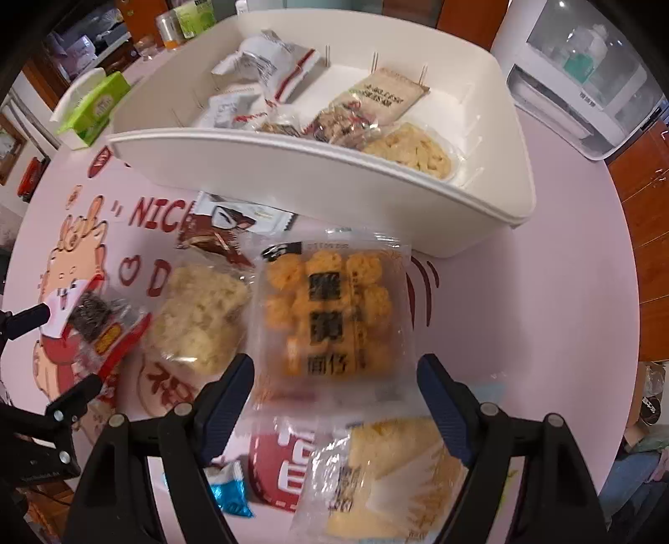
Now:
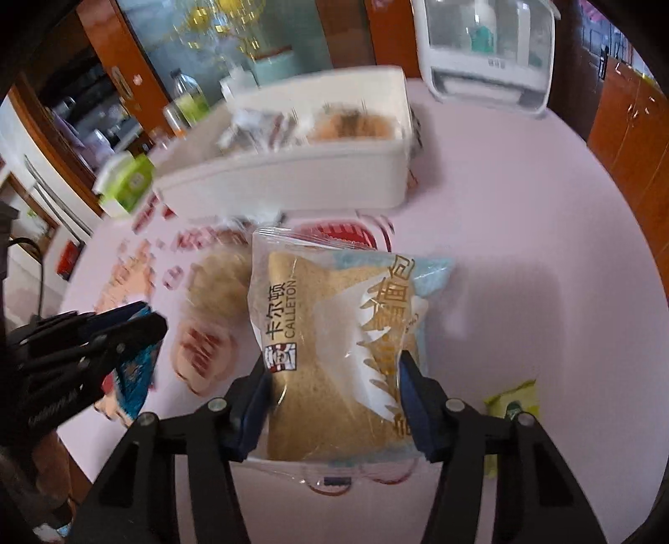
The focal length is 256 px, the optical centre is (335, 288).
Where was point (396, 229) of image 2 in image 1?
[441, 284]
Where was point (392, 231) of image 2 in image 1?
[436, 285]
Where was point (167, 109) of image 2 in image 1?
[163, 17]
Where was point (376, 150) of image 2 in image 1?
[487, 219]
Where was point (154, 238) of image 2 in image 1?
[111, 198]
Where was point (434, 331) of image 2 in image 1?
hidden
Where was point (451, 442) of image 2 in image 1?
on the gripper
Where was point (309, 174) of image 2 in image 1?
[363, 197]
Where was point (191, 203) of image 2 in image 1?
[159, 170]
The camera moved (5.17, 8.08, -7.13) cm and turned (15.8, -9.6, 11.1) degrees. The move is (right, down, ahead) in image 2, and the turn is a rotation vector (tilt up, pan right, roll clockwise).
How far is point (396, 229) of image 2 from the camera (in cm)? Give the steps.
Same point in image 1: (441, 284)
Lens distortion: too large to triangulate
Estimated depth ≈ 22.8 cm
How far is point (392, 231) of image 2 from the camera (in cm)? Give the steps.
Same point in image 1: (436, 285)
Lens distortion: small
With the camera's turn undone = (436, 285) rotated by (-15.8, 9.6, -11.1) degrees = (497, 333)
Parallax in x = 497 − 392 = 105 px
Pixels from centre = 497 − 335 = 162 px
Depth = (focal length × move right − pixels from centre × move ahead) ÷ parallax = (256 × 5.17 − 162 × (-7.13)) ÷ 105 = (1323.52 − (-1155.06)) ÷ 105 = 2478.58 ÷ 105 = 23.6 cm
